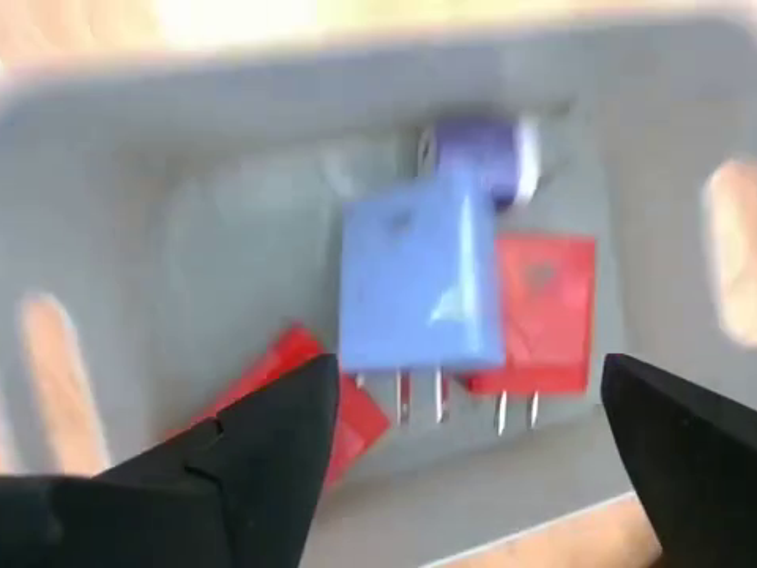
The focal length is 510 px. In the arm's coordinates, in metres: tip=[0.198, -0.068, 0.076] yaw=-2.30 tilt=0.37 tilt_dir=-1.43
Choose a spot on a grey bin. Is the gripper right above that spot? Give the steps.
Grey bin: pixel (55, 207)
Going straight down, the gripper lands at: (426, 341)
Gap right in the picture ≈ -0.094 m
Gap up in the picture ≈ 0.036 m
Picture right, in the arm's axes = (cos(yaw), sin(yaw)) = (cos(-2.30), sin(-2.30)) = (-0.666, -0.746)
Picture up, in the arm's axes = (-sin(yaw), cos(yaw)) = (0.746, -0.666)
Move = gap right * picture right + gap up * picture up = -0.094 * (-0.666, -0.746) + 0.036 * (0.746, -0.666) = (0.089, 0.046) m
Goal = tip + move = (0.198, -0.068) + (0.089, 0.046) = (0.287, -0.022) m
Length of the move = sqrt(0.089^2 + 0.046^2) = 0.100 m
Lined up (within 0.02 m)? 0.100 >= 0.02, so no
